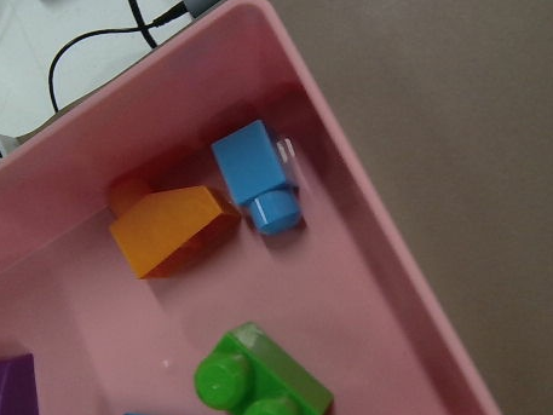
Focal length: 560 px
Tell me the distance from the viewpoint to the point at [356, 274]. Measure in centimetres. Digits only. 31.1
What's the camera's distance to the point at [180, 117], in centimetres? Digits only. 29.9
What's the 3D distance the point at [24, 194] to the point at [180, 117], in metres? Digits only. 0.092
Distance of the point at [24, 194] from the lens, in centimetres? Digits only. 29.6
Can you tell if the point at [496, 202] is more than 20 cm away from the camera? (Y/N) Y
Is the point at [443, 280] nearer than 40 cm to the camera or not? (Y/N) Y
